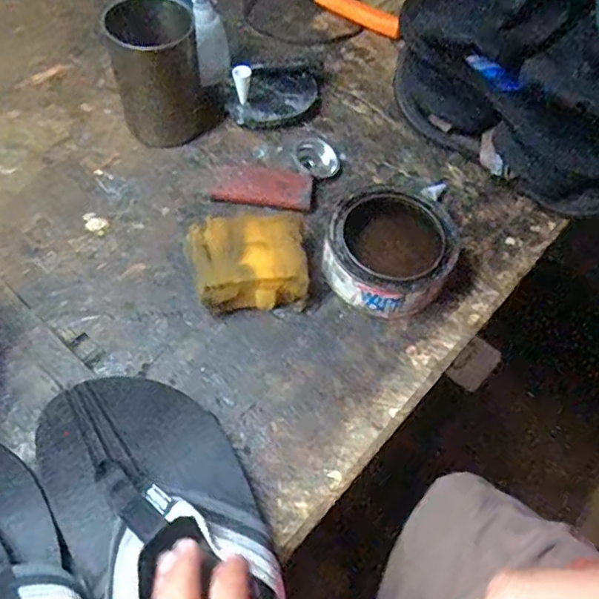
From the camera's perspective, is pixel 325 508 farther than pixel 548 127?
No

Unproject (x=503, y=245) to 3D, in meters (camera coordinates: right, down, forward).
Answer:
(0.187, -0.049, 0.517)

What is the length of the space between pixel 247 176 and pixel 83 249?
0.516ft

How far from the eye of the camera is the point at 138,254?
0.483 metres

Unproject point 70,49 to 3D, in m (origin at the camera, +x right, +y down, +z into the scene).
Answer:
(-0.247, -0.270, 0.610)

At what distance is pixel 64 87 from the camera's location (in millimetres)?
585

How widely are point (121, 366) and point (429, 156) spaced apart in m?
0.358

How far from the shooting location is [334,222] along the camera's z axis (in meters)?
0.463

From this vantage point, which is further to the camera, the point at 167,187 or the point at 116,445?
the point at 167,187

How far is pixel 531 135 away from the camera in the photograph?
0.501 metres

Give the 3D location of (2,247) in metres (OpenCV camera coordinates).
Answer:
(-0.250, -0.044, 0.477)

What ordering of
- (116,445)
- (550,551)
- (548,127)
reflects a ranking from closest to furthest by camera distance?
1. (116,445)
2. (550,551)
3. (548,127)

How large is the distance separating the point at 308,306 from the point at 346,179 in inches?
5.67

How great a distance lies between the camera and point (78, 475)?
0.353 metres

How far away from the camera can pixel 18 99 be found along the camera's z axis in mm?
576

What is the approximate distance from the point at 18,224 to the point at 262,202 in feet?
0.695

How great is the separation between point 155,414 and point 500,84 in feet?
1.297

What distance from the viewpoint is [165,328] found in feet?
1.472

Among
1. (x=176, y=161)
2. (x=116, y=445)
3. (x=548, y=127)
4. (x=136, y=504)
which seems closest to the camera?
(x=136, y=504)

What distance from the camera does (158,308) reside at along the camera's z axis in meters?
0.457

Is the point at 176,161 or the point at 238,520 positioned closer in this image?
the point at 238,520

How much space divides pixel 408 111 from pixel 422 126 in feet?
0.067

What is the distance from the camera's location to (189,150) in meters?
0.549
